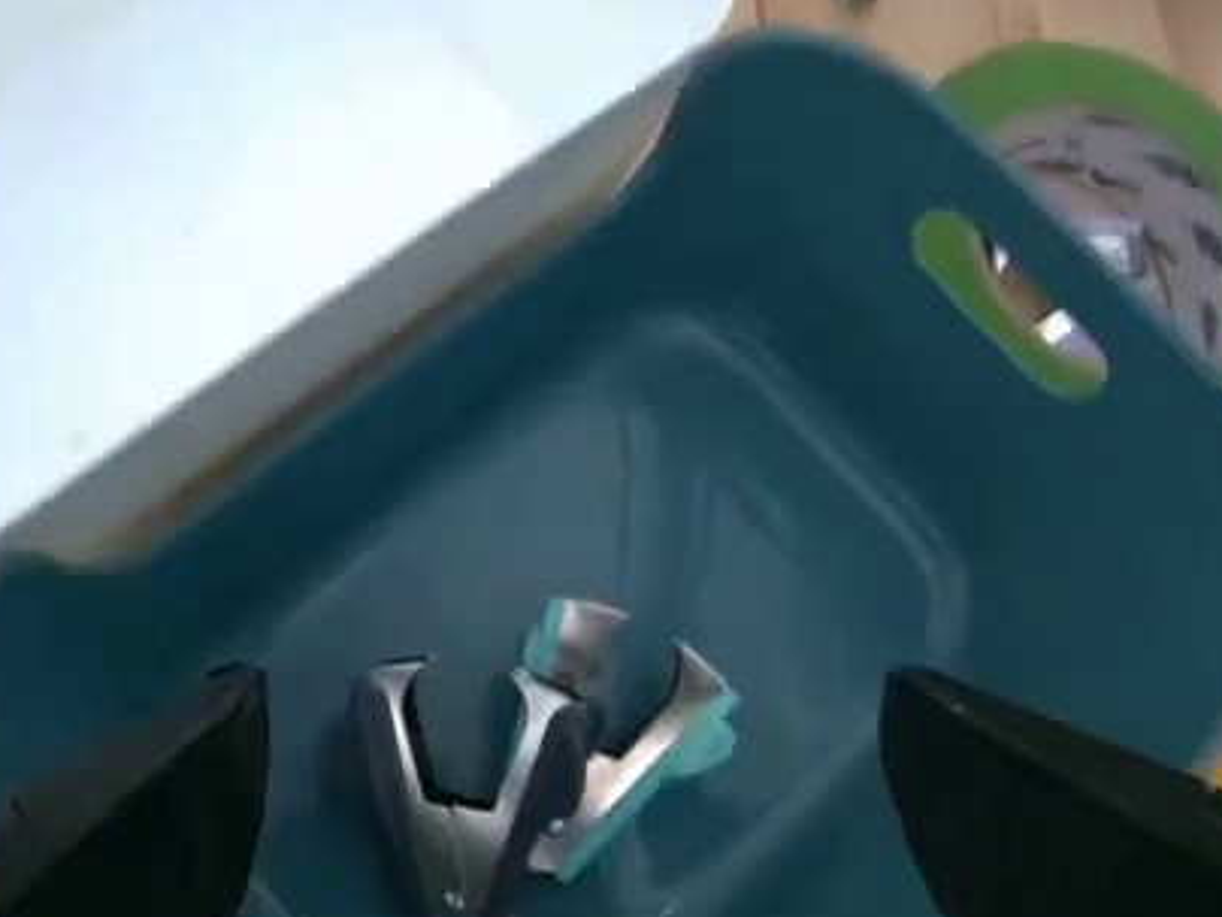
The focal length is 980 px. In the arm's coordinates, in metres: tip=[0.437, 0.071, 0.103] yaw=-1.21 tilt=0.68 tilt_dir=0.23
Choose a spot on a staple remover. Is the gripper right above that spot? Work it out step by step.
Staple remover: at (536, 764)
Where the gripper would land: (508, 786)
Offset right in the picture: about 0.006 m
Offset up in the picture: about 0.003 m
Picture right, in the arm's axes = (cos(yaw), sin(yaw)) = (cos(-1.21), sin(-1.21)) = (0.353, -0.936)
Picture up, in the arm's axes = (-sin(yaw), cos(yaw)) = (0.936, 0.353)
Move = offset right * picture right + offset up * picture up = 0.006 * (0.353, -0.936) + 0.003 * (0.936, 0.353) = (0.005, -0.005) m
Goal = tip + move = (0.437, 0.071) + (0.005, -0.005) = (0.442, 0.066) m
Distance to move = sqrt(0.005^2 + (-0.005)^2) = 0.007 m
Lined up (within 0.02 m)? 0.007 < 0.02, so yes
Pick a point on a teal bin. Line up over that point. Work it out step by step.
Teal bin: at (1096, 570)
Where the gripper would land: (508, 786)
Offset right in the picture: about 0.121 m
Offset up in the picture: about 0.043 m
Picture right, in the arm's axes = (cos(yaw), sin(yaw)) = (cos(-1.21), sin(-1.21)) = (0.353, -0.936)
Picture up, in the arm's axes = (-sin(yaw), cos(yaw)) = (0.936, 0.353)
Move = offset right * picture right + offset up * picture up = 0.121 * (0.353, -0.936) + 0.043 * (0.936, 0.353) = (0.083, -0.098) m
Goal = tip + move = (0.437, 0.071) + (0.083, -0.098) = (0.520, -0.027) m
Distance to move = sqrt(0.083^2 + (-0.098)^2) = 0.128 m
Already lined up (within 0.02 m)? 0.128 >= 0.02, so no
